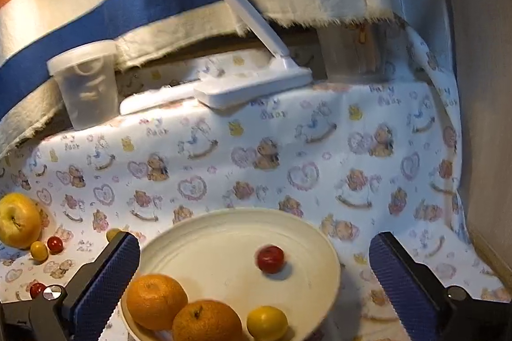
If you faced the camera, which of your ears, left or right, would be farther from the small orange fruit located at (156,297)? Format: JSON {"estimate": "left"}
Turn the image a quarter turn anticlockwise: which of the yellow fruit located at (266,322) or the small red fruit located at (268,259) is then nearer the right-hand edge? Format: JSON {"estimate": "the yellow fruit"}
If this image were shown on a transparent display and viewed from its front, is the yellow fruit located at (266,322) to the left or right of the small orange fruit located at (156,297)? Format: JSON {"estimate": "right"}
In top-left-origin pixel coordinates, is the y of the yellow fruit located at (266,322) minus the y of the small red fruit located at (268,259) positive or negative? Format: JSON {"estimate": "positive"}
